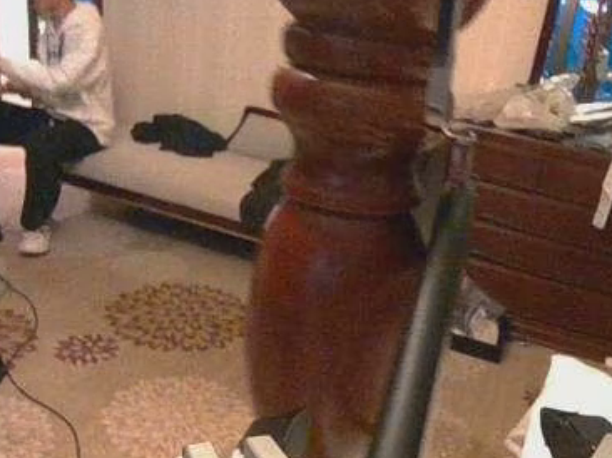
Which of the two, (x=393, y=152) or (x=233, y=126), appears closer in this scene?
(x=393, y=152)

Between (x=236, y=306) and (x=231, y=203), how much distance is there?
50.6cm

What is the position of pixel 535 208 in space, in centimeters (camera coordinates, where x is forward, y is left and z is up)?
(276.2, -99.2, 9.3)

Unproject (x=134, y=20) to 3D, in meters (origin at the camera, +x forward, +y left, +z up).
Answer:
(3.929, 0.949, 1.164)

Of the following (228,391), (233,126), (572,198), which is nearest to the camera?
(228,391)

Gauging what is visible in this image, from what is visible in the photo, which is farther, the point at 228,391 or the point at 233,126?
the point at 233,126

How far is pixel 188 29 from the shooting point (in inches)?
149.79

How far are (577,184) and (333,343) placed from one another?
2661 millimetres

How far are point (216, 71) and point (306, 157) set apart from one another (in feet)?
12.035

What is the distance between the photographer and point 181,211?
319.1cm

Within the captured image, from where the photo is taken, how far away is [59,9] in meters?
3.114

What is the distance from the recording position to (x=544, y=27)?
2.976 meters

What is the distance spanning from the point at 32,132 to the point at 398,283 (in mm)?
3188

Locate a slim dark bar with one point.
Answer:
(413, 335)

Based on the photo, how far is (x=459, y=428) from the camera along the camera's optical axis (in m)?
2.225

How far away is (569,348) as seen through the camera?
112.13 inches

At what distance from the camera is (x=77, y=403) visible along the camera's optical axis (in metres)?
2.141

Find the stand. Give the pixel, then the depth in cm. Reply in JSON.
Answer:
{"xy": [335, 251], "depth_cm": 26.1}

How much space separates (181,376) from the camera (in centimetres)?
235.1
